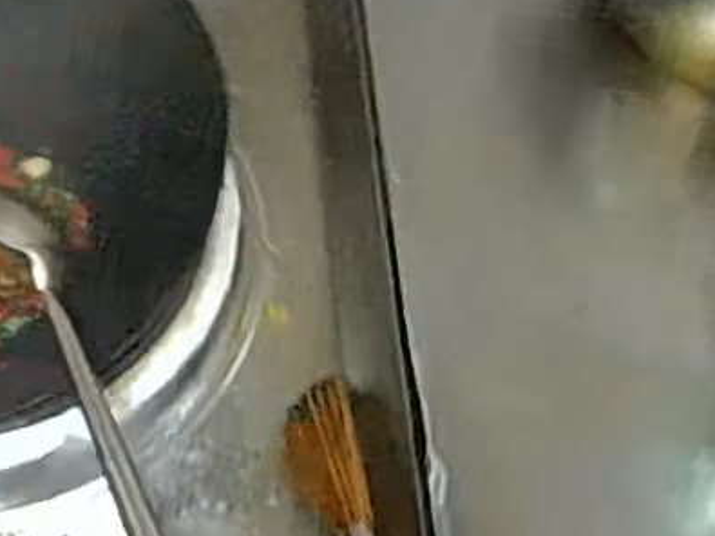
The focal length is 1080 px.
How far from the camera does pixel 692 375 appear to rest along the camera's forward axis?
1.173 metres

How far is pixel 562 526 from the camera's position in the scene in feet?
4.298

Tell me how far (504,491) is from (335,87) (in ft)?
2.078

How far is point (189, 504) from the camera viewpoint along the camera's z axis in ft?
2.519

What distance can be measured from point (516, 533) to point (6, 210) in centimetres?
86.1

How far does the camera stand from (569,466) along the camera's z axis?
4.251 ft

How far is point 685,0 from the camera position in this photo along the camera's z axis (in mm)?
1019

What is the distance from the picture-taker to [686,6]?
102.0cm

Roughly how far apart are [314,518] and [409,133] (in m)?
0.652

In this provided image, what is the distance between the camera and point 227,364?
0.834 metres

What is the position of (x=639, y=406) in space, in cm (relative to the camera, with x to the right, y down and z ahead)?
(29.6, 15.0, 122.0)

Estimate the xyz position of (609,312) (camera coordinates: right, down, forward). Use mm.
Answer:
(263, 49, 1223)

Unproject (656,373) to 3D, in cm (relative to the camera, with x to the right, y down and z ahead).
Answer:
(30.6, 11.3, 120.1)

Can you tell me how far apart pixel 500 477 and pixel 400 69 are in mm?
499

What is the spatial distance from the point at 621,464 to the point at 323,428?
0.584 meters

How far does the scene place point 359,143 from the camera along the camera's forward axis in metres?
0.906

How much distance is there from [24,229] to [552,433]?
794 millimetres

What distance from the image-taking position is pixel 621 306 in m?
1.209
